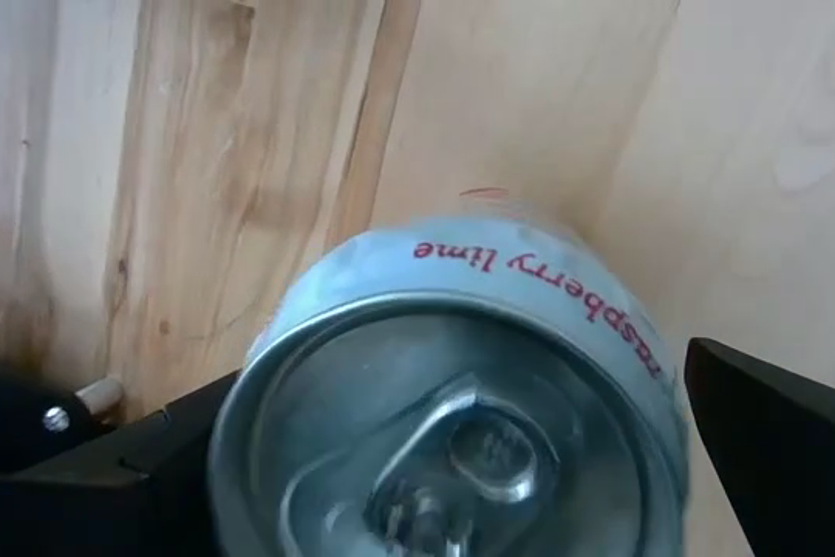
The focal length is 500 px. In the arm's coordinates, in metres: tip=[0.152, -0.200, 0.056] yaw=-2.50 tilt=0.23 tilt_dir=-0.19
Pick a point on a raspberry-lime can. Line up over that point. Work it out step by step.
Raspberry-lime can: at (458, 404)
Where the gripper would land: (483, 370)
Gap right in the picture ~ -0.001 m
Gap up in the picture ~ 0.011 m (measured parallel to the ground, though from here the point appears below the landing spot)
Picture right, in the arm's axes = (cos(yaw), sin(yaw)) = (cos(-2.50), sin(-2.50)) = (-0.801, -0.598)
Picture up, in the arm's axes = (-sin(yaw), cos(yaw)) = (0.598, -0.801)
Move = gap right * picture right + gap up * picture up = -0.001 * (-0.801, -0.598) + 0.011 * (0.598, -0.801) = (0.007, -0.008) m
New position = tip + move = (0.152, -0.200) + (0.007, -0.008) = (0.159, -0.208) m
Distance to move = sqrt(0.007**2 + (-0.008)**2) = 0.011 m
Lined up to begin with (within 0.02 m)? 0.011 < 0.02, so yes
